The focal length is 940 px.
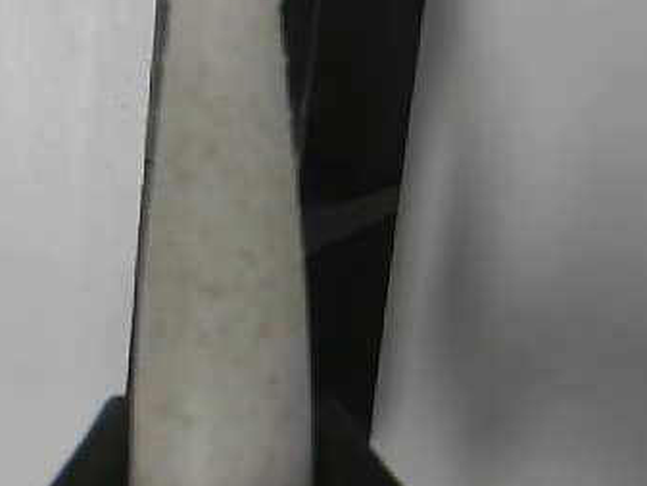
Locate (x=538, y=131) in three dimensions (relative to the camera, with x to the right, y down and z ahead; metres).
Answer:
(0.063, -0.033, 0.288)

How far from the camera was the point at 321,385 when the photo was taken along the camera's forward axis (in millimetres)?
296

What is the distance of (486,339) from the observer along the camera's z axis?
298 millimetres

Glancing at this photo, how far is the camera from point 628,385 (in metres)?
0.300

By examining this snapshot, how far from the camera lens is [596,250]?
294mm

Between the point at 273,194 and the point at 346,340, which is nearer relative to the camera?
the point at 273,194

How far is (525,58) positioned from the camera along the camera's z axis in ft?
0.935

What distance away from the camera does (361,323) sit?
293 mm

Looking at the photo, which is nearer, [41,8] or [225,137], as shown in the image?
[225,137]

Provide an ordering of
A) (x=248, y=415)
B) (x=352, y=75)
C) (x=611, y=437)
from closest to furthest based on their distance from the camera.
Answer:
(x=248, y=415), (x=352, y=75), (x=611, y=437)

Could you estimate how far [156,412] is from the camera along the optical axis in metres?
0.087

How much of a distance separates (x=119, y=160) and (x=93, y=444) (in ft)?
0.655

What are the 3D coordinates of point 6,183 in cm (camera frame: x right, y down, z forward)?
(-10.0, -1.9, 29.1)

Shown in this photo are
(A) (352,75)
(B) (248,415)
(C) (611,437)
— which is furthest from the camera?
(C) (611,437)

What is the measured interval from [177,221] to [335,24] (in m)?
0.199

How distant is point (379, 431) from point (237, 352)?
22.4 centimetres

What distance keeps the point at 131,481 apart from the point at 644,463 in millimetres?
249

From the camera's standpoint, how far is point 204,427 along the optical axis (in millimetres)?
85

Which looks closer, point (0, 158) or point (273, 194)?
point (273, 194)

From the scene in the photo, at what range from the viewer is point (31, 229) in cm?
29.3

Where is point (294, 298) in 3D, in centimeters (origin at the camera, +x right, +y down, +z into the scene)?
(-0.3, 0.5, 9.3)

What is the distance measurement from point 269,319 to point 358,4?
0.204 m

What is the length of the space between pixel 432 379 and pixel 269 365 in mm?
218
